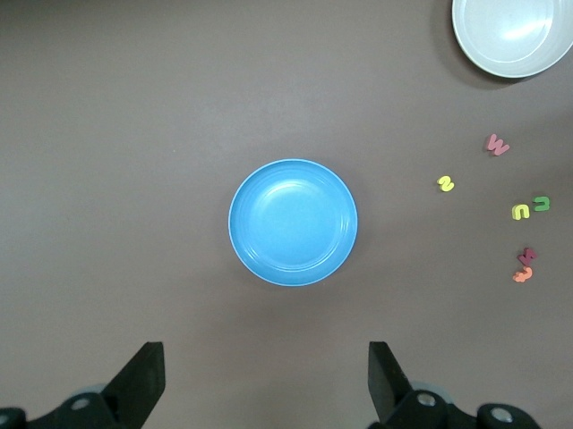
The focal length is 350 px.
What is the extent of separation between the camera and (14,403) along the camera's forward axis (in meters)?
0.579

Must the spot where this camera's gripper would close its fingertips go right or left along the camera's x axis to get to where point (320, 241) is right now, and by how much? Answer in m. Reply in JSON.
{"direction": "right", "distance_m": 0.061}

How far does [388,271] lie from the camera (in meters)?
0.569

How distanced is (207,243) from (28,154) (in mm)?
307

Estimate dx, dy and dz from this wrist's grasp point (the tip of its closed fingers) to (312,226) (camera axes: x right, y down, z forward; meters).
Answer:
(0.048, -0.050, 0.386)

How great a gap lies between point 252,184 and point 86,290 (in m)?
0.324

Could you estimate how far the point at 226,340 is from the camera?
576mm

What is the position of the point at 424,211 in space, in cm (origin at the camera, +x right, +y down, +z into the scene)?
(21.9, -1.2, 55.9)

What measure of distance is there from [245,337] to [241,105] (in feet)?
1.227

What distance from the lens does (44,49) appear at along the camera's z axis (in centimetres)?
51.3

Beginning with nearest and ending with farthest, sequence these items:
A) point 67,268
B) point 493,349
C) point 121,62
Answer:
point 121,62 < point 67,268 < point 493,349

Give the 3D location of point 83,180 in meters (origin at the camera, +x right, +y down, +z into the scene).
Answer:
(-0.321, -0.060, 0.538)

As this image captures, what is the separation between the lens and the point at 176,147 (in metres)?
0.536

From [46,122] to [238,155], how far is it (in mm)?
297

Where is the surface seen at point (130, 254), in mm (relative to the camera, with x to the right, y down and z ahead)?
(-255, 57, 554)

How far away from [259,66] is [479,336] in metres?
0.574

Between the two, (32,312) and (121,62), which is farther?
(32,312)

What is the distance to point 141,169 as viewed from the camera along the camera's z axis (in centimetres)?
53.8

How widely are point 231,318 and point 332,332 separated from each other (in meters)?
0.170

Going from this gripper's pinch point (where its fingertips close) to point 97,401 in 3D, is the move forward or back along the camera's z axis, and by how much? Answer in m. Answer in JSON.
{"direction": "back", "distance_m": 0.060}

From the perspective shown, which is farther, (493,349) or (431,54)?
(493,349)

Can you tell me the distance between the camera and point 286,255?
553 mm

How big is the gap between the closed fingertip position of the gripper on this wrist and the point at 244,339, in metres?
0.440

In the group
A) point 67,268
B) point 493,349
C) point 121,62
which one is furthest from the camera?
point 493,349

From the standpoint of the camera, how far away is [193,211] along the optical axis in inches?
21.61

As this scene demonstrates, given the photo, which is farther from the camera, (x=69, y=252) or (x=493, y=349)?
(x=493, y=349)

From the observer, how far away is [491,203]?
56.1cm
